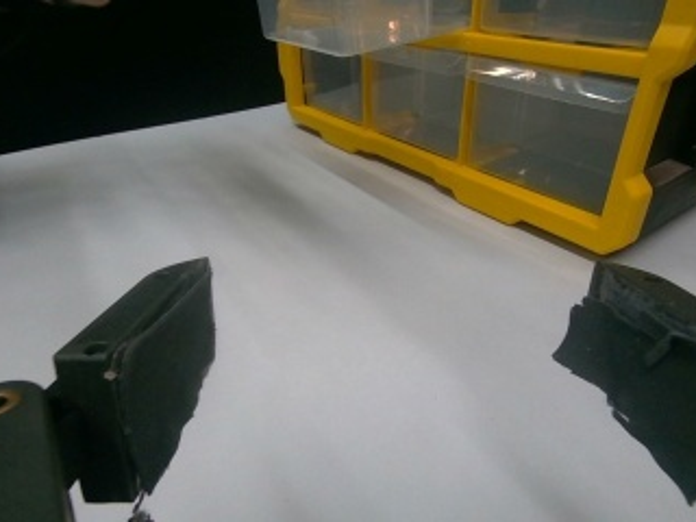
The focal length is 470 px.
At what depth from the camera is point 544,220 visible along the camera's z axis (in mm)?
307

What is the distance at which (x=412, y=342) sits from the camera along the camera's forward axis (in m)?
0.24

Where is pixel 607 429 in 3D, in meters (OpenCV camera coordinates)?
(0.105, 0.068, 0.190)

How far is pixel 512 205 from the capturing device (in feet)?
1.06

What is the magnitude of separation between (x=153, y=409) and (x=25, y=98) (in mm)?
793

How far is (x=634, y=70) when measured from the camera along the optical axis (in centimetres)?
23.7

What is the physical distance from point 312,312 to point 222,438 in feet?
0.28

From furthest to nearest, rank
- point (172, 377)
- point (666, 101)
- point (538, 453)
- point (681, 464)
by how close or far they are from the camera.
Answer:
point (666, 101) > point (538, 453) > point (172, 377) > point (681, 464)

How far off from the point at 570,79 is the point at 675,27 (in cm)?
5.6

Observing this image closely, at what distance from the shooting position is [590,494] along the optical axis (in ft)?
0.55

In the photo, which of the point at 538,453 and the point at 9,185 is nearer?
the point at 538,453

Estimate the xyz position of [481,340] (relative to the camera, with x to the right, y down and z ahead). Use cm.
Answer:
(6.7, 4.0, 23.8)

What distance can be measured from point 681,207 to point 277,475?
298mm

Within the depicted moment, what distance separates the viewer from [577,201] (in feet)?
0.98

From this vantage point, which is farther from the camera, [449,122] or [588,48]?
[449,122]

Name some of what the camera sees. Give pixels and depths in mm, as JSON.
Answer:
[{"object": "organizer", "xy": [544, 207], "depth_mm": 304}]

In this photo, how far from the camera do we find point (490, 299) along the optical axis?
265mm

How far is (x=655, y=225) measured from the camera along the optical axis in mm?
293
